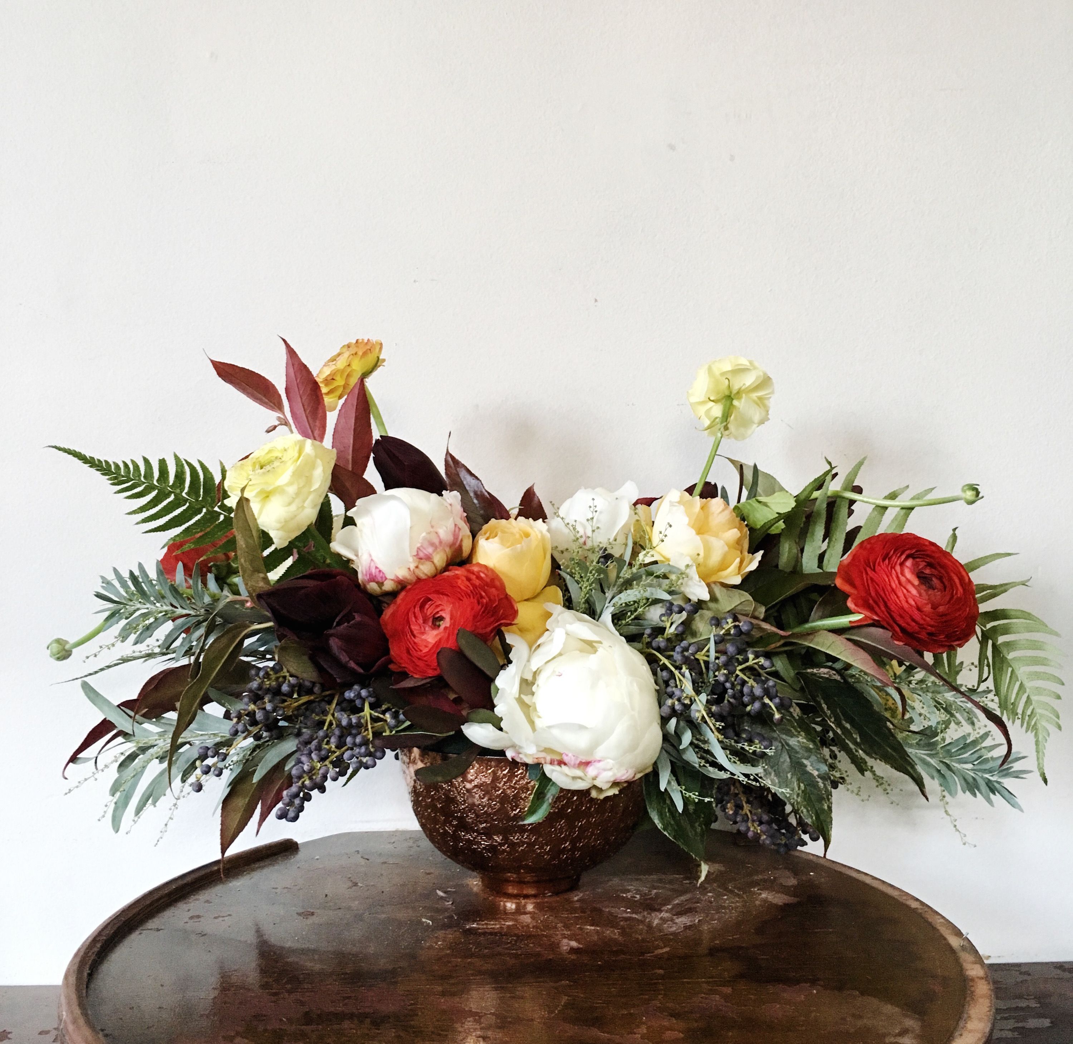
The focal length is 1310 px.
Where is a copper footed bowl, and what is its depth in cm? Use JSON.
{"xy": [512, 841], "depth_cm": 77.6}
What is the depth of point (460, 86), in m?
1.015
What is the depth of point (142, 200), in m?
1.000
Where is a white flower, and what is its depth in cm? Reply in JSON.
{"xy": [576, 707], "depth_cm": 69.9}
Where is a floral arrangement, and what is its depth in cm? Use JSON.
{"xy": [553, 627], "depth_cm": 74.1}
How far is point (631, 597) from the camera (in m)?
0.755
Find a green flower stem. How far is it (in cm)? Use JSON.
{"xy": [928, 501], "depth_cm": 80.4}
